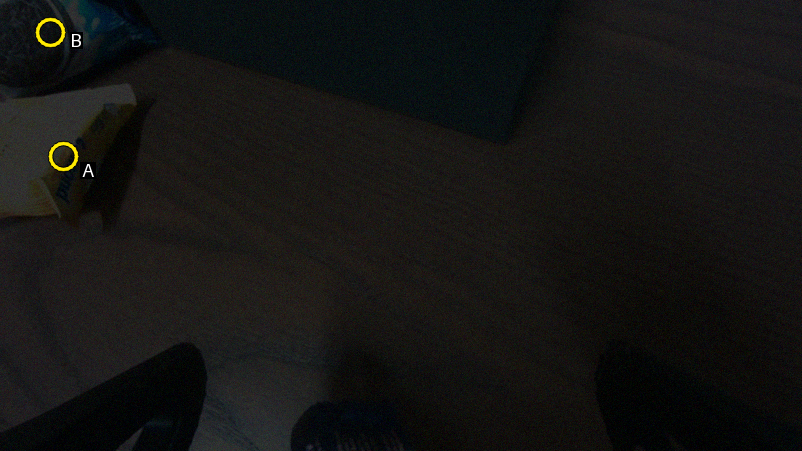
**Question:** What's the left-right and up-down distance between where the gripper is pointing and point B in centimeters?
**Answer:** left: 17.1 and up: 7.5

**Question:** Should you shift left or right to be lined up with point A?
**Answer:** left

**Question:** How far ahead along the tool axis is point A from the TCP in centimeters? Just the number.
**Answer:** 9.1

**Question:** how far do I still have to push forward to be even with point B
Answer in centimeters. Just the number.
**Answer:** 14.6

